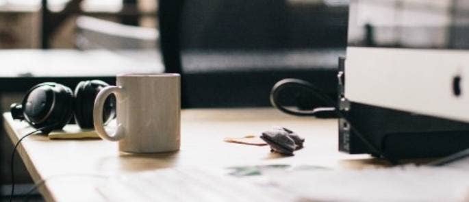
Query: what is the distance from camera to the spot at [270, 40] minus the distance to the headphone ear cup near [48, 106]
Result: 0.80 m
Query: how about the black headphones, is it farther than 0.9 m from the camera
Write 1 for yes and 0 for no.
Result: 1
Query: Now determine: the white ceramic mug or the spot at [146, 18], which is farther from the camera?
Result: The spot at [146, 18]
Query: Compute the depth of the spot at [405, 25] in camera coordinates.
Result: 1.34 m
Query: the depth at the spot at [320, 61]?
Result: 2.57 m
